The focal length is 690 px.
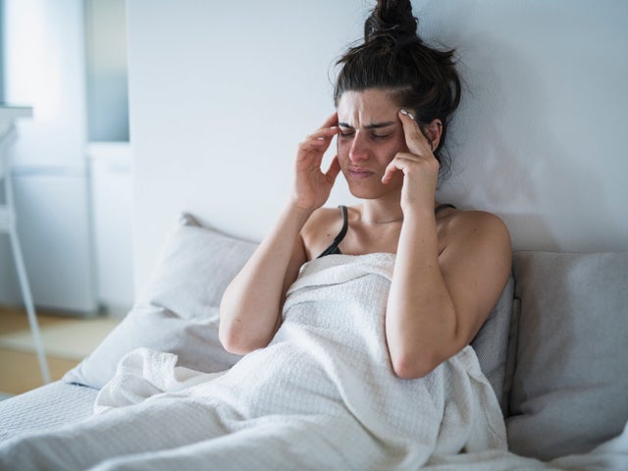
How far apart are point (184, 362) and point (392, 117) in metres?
0.77

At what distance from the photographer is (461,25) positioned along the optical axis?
168 cm

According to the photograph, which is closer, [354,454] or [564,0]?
[354,454]

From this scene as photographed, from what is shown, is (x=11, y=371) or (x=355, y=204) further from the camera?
(x=11, y=371)

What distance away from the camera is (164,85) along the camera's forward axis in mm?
2189

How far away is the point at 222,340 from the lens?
1.60 meters

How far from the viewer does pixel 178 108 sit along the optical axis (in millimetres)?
2169

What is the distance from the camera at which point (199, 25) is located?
2.10m

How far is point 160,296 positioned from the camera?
190 centimetres

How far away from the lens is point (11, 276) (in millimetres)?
4209

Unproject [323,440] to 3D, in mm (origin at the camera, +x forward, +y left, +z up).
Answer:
(1183, -16, -350)

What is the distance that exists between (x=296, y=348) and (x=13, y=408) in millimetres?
724

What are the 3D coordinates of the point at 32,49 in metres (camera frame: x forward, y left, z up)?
(3.87, 1.57, 1.04)

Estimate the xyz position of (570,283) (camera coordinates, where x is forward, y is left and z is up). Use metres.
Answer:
(1.44, -0.54, -0.10)

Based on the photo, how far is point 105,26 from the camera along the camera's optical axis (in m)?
3.82

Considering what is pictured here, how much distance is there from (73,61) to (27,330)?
1.47m

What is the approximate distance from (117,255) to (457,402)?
2832 mm

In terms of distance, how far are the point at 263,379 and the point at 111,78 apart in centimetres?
302

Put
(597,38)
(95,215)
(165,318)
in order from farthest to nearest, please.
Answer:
(95,215) > (165,318) > (597,38)

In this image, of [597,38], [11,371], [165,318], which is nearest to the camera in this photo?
[597,38]

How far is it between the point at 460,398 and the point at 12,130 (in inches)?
81.3

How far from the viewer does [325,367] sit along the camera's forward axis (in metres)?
1.33

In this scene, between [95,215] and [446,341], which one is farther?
[95,215]
